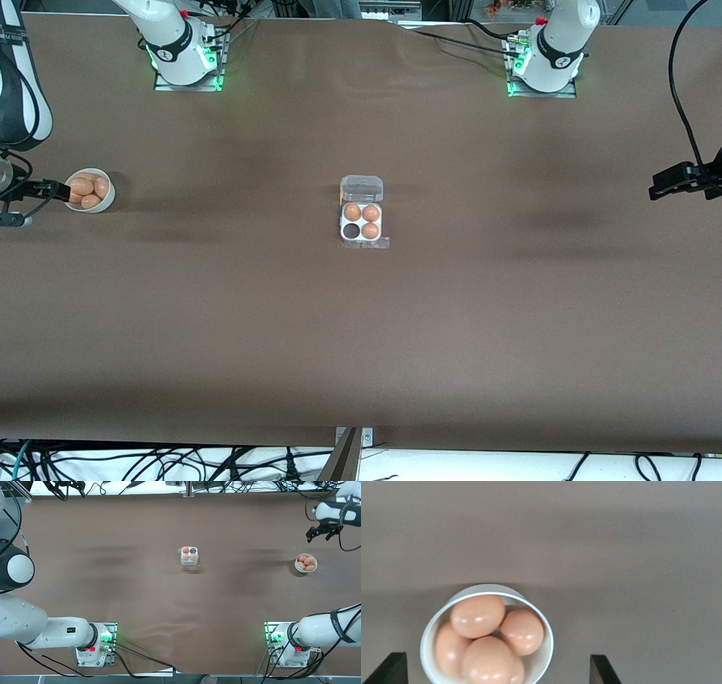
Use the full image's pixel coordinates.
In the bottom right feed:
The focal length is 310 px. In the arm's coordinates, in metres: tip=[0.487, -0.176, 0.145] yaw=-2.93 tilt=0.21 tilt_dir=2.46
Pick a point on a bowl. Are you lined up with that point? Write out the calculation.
Bowl: pixel (429, 653)
Spot straight below the gripper: (489, 567)
Offset right in the picture ≈ -0.058 m
Offset up in the picture ≈ -0.067 m
Picture right, in the arm's axes = (cos(yaw), sin(yaw)) = (cos(-2.93), sin(-2.93)) = (-0.978, -0.210)
Picture up, in the arm's axes = (-sin(yaw), cos(yaw)) = (0.210, -0.978)
Move = offset right × picture right + offset up × picture up = -0.058 × (-0.978, -0.210) + (-0.067) × (0.210, -0.978) = (0.043, 0.078) m
New position = tip + move = (0.487, -0.176) + (0.043, 0.078) = (0.530, -0.098) m
Distance to move = √(0.043² + 0.078²) = 0.089 m
Lined up (within 0.02 m)? 0.089 ≥ 0.02, so no
